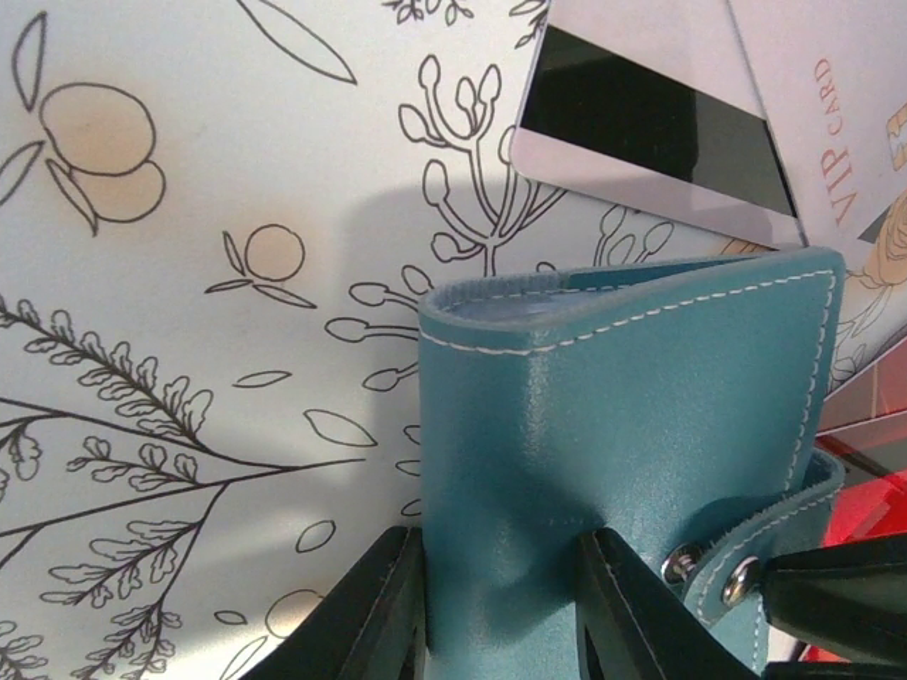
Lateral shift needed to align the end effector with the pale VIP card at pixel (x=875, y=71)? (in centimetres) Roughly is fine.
6 cm right

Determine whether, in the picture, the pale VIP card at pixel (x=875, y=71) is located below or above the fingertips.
above

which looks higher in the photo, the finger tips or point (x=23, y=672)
the finger tips

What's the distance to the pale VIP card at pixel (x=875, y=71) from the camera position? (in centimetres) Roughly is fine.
10 cm

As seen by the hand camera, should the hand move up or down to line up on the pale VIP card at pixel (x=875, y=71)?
up

